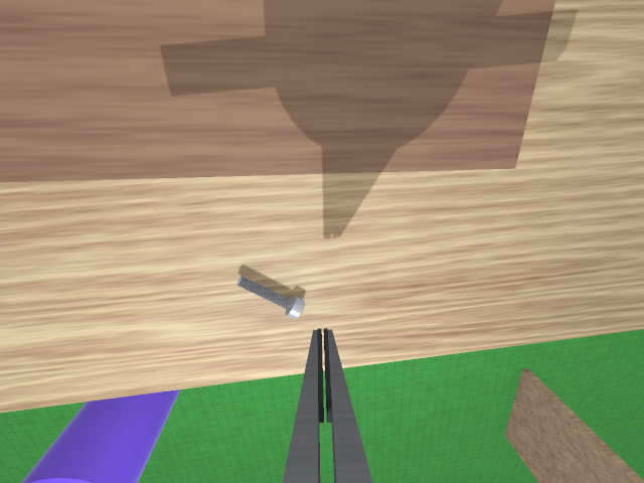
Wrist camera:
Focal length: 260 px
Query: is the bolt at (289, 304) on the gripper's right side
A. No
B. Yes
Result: A.
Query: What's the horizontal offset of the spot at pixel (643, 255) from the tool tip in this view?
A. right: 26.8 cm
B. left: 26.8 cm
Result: A.
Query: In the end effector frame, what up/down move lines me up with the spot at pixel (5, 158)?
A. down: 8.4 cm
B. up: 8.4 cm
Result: B.
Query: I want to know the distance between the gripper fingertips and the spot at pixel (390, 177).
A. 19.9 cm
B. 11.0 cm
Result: B.
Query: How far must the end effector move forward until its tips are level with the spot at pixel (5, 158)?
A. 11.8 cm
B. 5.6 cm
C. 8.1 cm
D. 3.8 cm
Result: B.
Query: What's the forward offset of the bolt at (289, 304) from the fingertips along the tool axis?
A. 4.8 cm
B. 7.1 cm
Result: A.
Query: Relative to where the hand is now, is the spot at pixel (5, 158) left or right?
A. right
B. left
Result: B.
